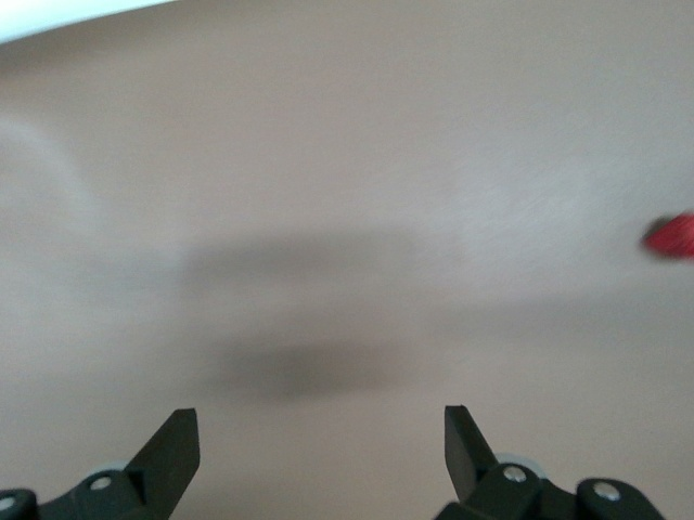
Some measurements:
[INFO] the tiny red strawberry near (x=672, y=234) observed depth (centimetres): 26
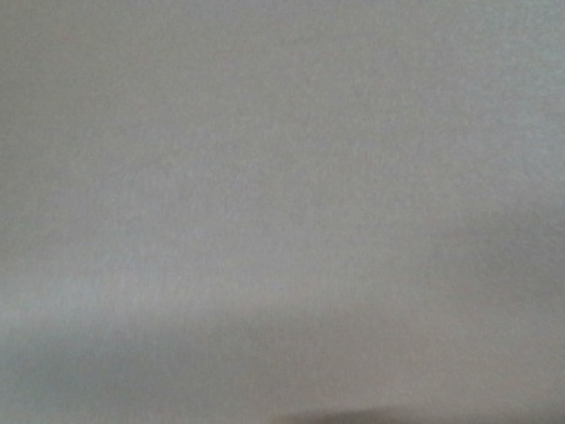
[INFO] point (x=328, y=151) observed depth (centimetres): 18
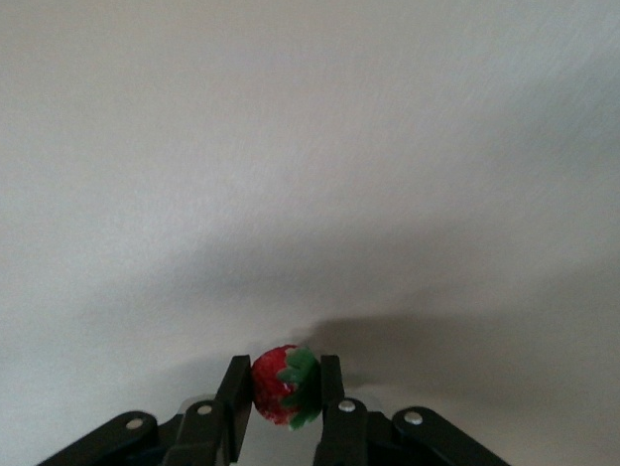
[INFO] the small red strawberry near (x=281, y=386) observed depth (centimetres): 14
